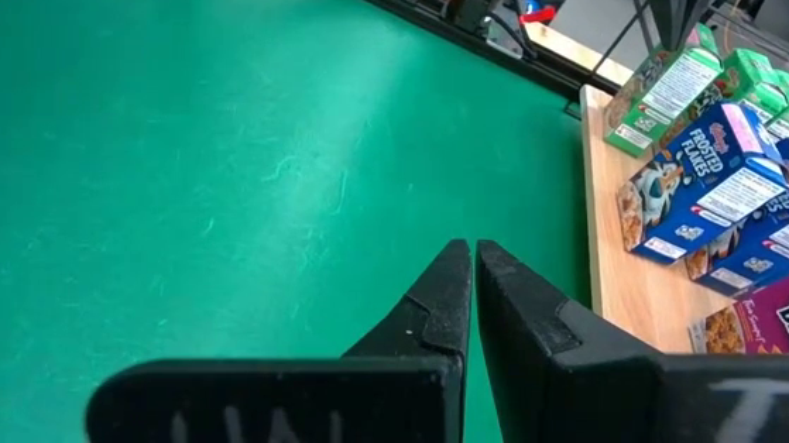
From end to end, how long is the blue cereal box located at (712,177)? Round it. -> Approx. 5 inches
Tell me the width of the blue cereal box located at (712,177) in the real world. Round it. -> Approx. 3 inches
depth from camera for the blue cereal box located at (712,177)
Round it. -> Approx. 13 inches
